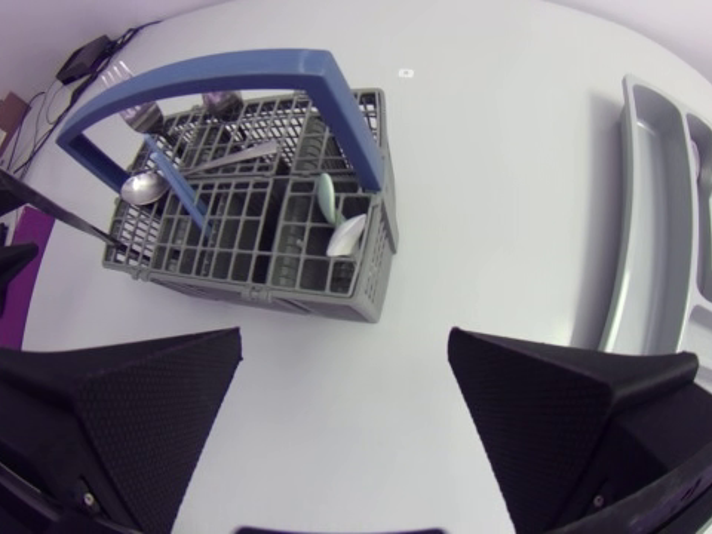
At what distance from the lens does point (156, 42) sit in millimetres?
548

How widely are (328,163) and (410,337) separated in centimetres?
15.7

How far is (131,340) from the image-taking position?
1.086 feet

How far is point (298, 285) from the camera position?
180 mm

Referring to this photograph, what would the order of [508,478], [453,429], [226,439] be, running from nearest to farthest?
[508,478]
[453,429]
[226,439]

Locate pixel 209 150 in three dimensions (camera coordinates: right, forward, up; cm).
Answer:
(-10.8, 22.2, 8.5)

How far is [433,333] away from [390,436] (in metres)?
0.095

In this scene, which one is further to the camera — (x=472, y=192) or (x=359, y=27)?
(x=359, y=27)

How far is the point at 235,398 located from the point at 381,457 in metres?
0.145

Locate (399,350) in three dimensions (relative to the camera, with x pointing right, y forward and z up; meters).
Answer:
(0.037, 0.275, -0.070)

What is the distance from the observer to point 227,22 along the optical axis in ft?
1.607

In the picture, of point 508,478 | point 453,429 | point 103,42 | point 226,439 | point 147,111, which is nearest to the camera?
point 508,478

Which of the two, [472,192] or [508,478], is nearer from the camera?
[508,478]

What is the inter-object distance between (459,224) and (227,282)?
0.205 m

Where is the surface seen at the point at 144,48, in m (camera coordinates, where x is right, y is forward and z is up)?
(-0.502, 0.556, 0.514)

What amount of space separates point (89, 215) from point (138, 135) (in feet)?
0.507

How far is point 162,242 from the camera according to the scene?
20.9 centimetres

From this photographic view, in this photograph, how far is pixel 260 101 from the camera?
221mm

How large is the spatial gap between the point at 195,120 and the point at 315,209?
0.493ft

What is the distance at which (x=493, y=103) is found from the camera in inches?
12.75

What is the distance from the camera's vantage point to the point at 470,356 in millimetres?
90

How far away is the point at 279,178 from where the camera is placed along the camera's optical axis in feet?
0.659

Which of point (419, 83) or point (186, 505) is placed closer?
point (186, 505)
